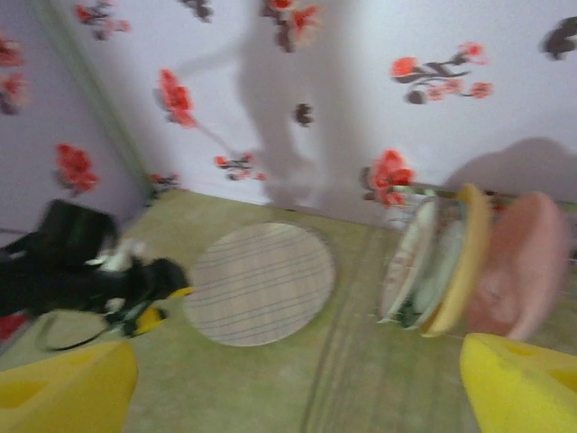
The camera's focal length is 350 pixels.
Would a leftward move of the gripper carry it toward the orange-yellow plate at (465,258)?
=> No.
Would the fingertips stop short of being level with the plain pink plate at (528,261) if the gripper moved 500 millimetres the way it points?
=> No.
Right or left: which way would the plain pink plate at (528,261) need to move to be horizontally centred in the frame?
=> Left.
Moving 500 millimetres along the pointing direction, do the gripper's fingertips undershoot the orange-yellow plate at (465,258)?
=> No.
